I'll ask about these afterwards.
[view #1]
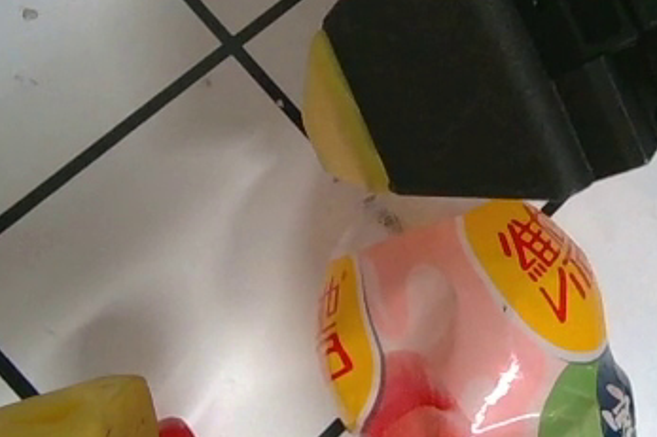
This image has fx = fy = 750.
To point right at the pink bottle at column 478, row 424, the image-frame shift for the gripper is down.
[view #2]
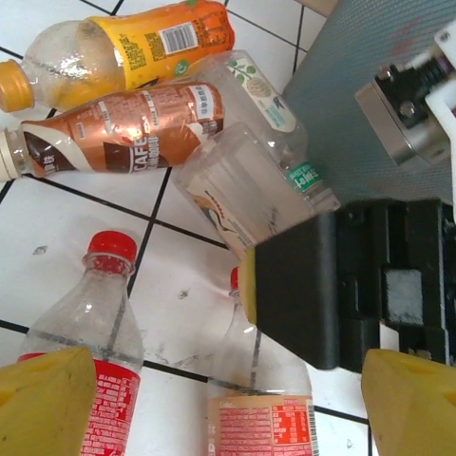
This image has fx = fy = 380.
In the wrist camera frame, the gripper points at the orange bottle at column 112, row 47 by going up.
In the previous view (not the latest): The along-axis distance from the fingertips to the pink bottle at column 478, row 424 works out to 4.0 cm.
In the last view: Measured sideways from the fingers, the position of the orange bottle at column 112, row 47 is 8.2 cm left.
